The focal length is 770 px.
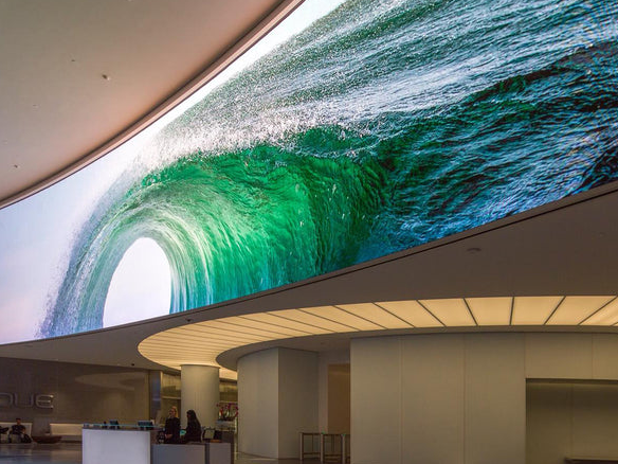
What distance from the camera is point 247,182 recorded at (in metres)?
13.1

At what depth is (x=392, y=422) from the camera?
1760 cm

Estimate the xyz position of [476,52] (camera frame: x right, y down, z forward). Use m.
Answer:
(1.76, -1.88, 7.92)

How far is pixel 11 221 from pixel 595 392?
1671 cm

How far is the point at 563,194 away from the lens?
21.4 ft

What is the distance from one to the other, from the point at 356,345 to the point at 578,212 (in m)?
12.2

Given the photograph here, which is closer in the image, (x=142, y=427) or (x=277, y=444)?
(x=142, y=427)

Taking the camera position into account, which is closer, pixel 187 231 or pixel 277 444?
pixel 187 231

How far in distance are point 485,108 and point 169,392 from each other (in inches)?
1346

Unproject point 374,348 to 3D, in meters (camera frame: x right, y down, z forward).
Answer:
(1.56, 2.77, 18.26)

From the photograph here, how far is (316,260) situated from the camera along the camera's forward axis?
10.7 m

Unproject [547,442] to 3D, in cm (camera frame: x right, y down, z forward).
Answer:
(558, 493, 1752)

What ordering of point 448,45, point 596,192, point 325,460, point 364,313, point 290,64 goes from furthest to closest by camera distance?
point 325,460 → point 364,313 → point 290,64 → point 448,45 → point 596,192

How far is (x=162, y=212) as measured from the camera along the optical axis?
1636 centimetres

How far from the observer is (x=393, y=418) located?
57.8 feet

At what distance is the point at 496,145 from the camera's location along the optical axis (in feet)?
24.7

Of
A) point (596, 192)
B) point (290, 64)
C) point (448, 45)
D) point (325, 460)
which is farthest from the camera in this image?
point (325, 460)

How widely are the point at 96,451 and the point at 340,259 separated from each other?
8530mm

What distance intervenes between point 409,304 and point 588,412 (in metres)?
7.00

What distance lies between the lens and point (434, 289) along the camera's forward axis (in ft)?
36.7

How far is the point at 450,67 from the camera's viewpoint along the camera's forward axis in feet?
27.2

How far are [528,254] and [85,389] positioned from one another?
29935 mm
